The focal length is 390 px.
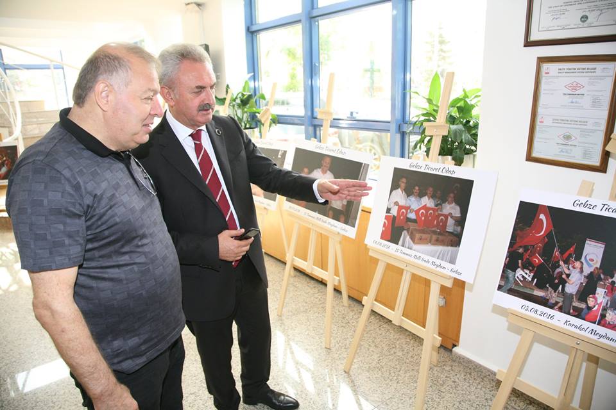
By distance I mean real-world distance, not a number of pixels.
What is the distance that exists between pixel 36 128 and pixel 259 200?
6.95 m

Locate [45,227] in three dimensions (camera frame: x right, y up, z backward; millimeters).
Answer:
(-627, -54, -928)

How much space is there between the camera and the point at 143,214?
1.16 metres

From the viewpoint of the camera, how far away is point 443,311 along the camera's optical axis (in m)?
2.42

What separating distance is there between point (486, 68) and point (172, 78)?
1.49m

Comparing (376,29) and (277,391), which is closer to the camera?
(277,391)

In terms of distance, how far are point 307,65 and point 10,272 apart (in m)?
3.65

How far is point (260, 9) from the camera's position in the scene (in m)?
4.55

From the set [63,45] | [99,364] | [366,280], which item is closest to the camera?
[99,364]

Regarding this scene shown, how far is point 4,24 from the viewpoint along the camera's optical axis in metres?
4.86

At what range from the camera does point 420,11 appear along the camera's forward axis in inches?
115

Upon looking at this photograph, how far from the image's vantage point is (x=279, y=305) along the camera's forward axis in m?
2.90

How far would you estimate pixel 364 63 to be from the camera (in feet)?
11.2

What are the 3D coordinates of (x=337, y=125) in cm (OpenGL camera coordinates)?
(28, 75, -370)

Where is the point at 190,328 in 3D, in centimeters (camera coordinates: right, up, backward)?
(-55, -58, -181)

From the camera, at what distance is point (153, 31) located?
5605 mm

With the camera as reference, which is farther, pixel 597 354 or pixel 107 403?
pixel 597 354

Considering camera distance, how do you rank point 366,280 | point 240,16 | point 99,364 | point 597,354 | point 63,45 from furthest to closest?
point 63,45 → point 240,16 → point 366,280 → point 597,354 → point 99,364

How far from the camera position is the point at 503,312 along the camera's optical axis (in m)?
2.07

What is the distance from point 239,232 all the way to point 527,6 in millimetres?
1602

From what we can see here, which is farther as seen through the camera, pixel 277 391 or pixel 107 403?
pixel 277 391

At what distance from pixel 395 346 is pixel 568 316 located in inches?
51.0

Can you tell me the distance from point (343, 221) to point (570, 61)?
4.26 feet
